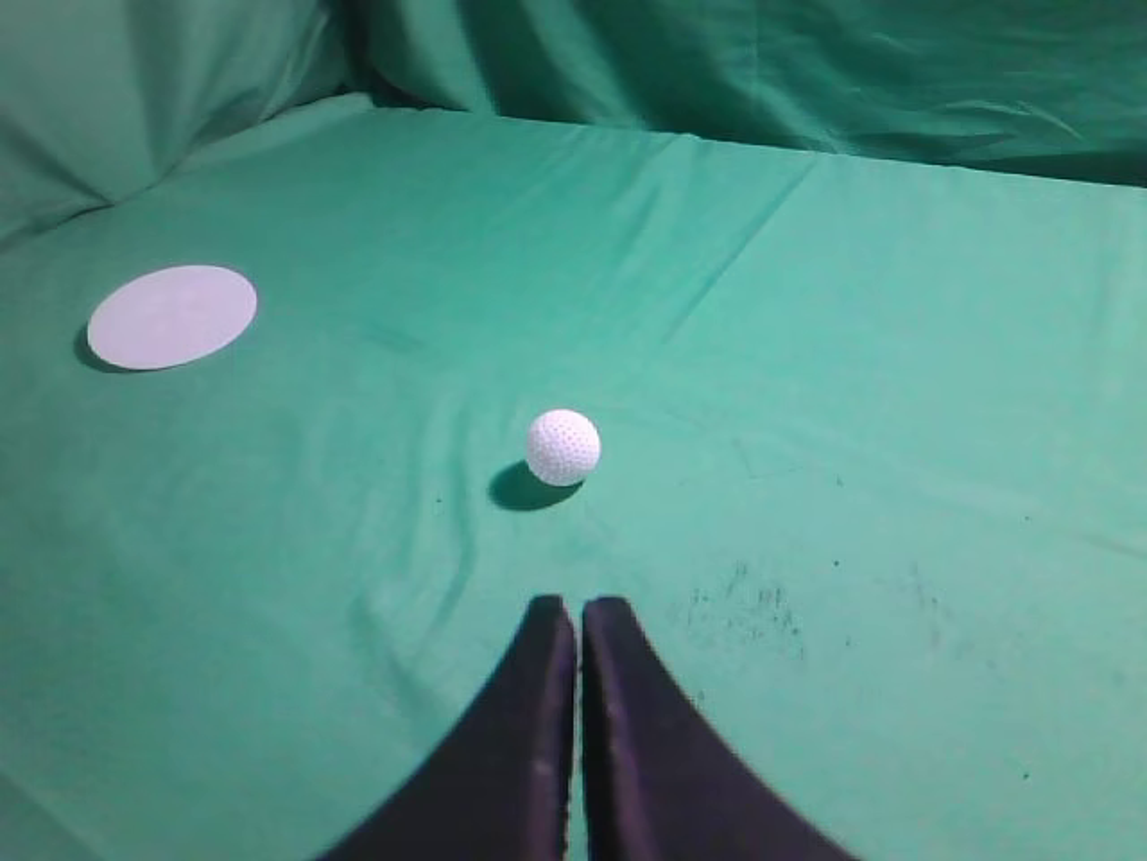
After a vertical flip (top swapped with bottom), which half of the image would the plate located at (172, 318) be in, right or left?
left
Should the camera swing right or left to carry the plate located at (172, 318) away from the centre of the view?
right
